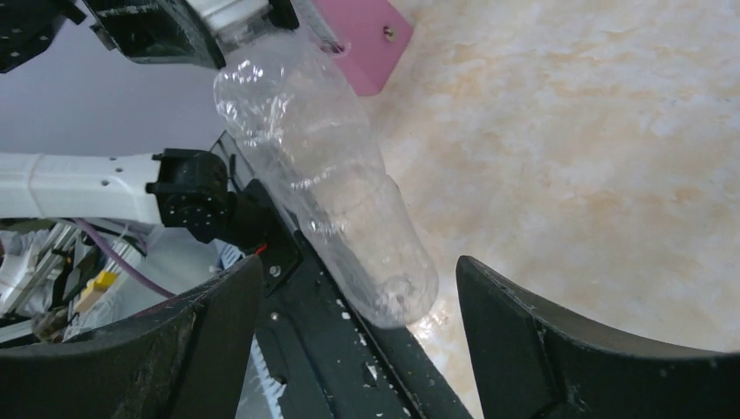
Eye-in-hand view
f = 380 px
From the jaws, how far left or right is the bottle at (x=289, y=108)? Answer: left: 3.1 cm
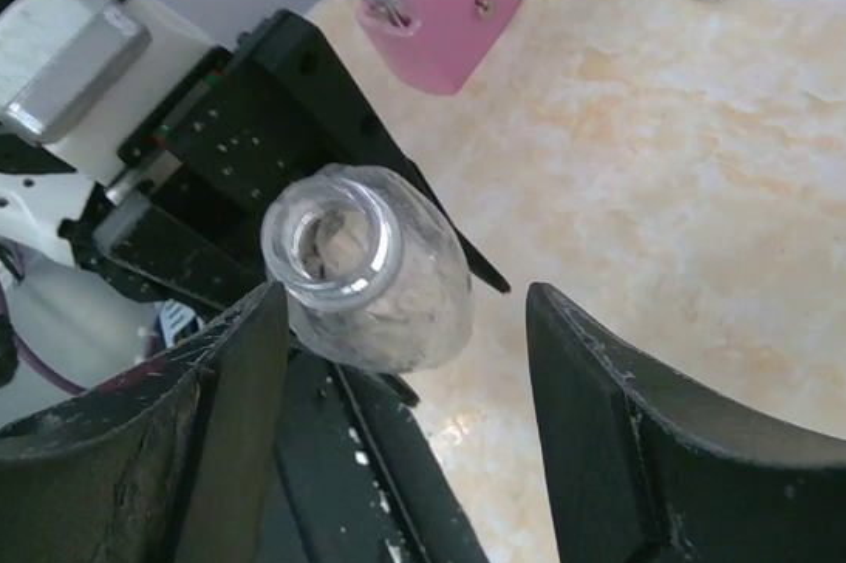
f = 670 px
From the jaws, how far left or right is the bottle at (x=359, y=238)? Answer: left: 1.1 cm
